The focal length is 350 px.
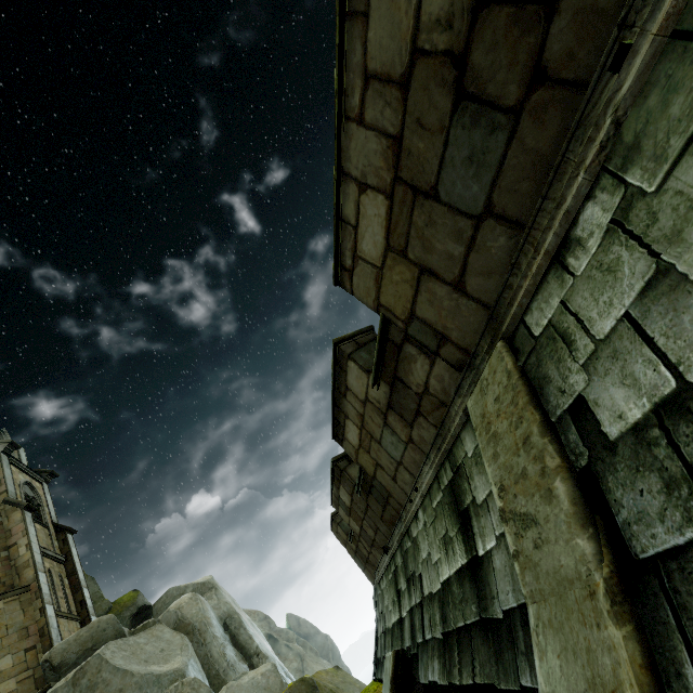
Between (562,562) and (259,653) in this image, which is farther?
(259,653)

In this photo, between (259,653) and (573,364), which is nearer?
(573,364)

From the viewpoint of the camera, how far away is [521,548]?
80.0 inches

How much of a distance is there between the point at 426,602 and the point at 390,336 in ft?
11.1

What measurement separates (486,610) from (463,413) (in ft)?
4.73

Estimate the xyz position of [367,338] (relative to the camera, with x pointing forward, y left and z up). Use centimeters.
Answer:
(489, -30, 11)

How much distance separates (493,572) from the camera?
2.52 meters

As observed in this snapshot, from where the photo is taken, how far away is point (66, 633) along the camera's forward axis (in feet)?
55.5

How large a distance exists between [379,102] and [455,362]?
2127 millimetres

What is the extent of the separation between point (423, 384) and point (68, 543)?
2714cm

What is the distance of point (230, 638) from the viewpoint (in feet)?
62.7

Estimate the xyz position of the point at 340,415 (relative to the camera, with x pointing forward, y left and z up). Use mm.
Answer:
(5812, 100, -1153)

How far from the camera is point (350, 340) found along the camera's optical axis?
191 inches

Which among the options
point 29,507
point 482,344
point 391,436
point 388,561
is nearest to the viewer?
point 482,344

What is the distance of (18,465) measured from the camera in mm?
21453

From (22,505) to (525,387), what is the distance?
25818mm

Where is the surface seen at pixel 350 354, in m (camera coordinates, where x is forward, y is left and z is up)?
(4.68, -0.05, -0.11)

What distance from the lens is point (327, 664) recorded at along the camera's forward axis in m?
58.6

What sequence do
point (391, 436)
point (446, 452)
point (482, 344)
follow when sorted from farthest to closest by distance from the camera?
point (391, 436) → point (446, 452) → point (482, 344)

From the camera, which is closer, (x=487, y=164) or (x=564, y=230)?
(x=564, y=230)

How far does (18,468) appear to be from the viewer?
2142 centimetres

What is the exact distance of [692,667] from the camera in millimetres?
1081

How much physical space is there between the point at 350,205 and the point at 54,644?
2196cm
